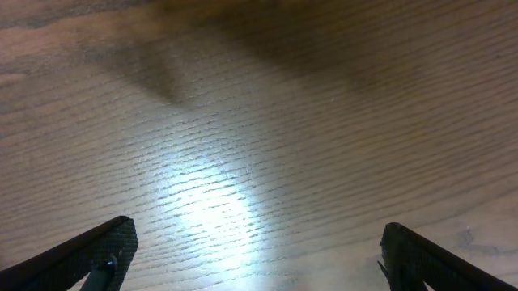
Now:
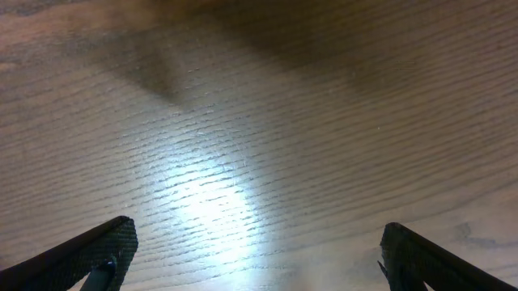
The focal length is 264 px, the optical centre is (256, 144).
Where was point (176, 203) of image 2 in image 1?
[180, 210]
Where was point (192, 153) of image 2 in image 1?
[195, 160]
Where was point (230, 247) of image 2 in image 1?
[232, 254]
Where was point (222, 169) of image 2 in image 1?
[225, 176]
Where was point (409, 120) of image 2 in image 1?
[409, 128]
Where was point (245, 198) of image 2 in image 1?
[248, 205]
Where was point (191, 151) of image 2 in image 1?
[194, 159]
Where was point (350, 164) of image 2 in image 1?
[351, 171]
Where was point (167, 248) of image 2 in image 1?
[171, 255]
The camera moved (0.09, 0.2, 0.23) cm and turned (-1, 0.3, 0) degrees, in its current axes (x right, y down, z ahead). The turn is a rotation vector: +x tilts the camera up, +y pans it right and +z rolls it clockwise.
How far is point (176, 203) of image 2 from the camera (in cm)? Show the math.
Match in image 1: (180, 210)
Lens distortion: small
Without the rotation = (180, 210) rotated by (1, -0.3, 0) degrees = (179, 205)
Shift in x = 179 - 176 = 3 px, too small to triangulate
Depth by eye: about 16.5 cm
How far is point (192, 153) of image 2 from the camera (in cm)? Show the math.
Match in image 1: (195, 160)
Lens distortion: small
Without the rotation = (195, 160) rotated by (1, -0.3, 0) degrees = (194, 155)
Shift in x = 194 - 192 = 2 px, too small to triangulate
Depth by eye: about 15.5 cm
